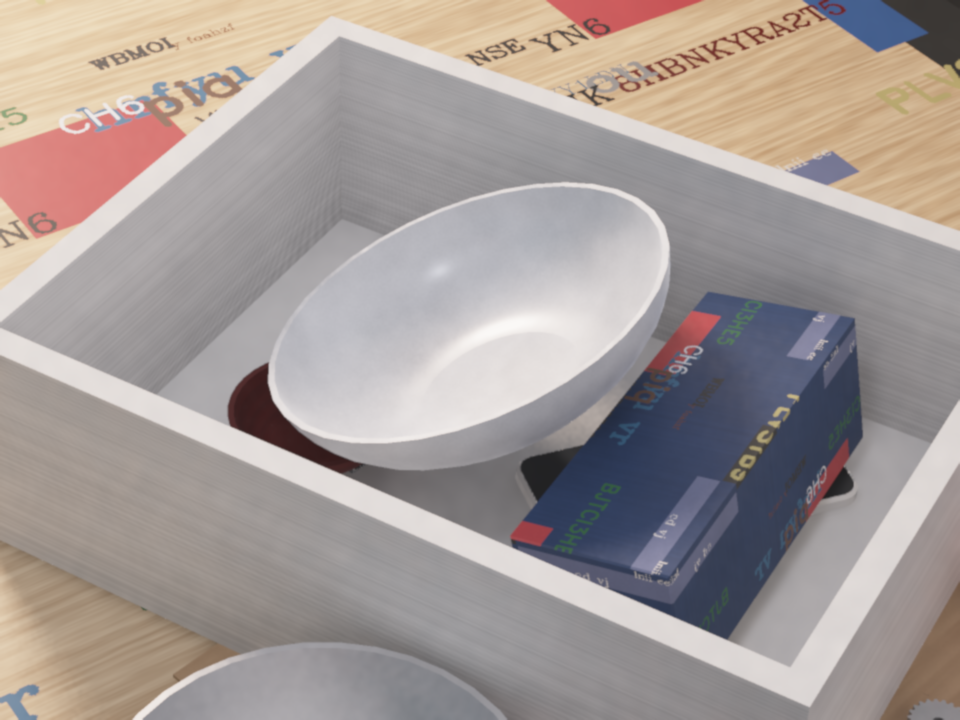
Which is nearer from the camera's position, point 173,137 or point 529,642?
point 529,642

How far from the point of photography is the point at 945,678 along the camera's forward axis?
985mm

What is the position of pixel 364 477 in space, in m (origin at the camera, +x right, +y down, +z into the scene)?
(-0.055, 0.056, 1.067)

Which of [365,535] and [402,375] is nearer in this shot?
[365,535]

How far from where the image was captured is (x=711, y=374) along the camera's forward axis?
1.018 m

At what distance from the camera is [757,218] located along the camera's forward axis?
1.072 meters

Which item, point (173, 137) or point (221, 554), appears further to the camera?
point (173, 137)

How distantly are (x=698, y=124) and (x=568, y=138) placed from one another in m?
0.221

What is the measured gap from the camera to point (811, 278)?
3.530ft

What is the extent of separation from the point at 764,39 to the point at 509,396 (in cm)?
43.8

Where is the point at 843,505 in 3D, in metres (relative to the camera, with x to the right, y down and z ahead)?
(0.171, 0.069, 1.058)

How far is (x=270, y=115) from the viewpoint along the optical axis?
1110 mm

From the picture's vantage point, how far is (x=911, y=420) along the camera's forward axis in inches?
43.09

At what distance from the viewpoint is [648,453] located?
3.204 ft

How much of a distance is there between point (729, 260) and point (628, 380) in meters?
0.081

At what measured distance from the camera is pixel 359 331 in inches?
42.79

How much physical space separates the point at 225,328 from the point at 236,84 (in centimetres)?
23.2
